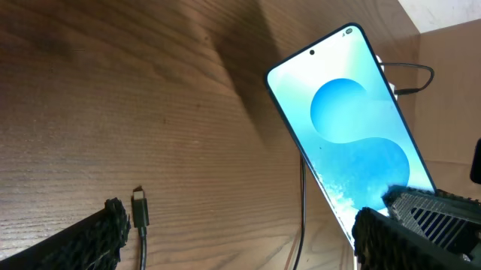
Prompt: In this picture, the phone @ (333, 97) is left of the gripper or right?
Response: right

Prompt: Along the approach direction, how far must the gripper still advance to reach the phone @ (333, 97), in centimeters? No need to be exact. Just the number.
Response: 9

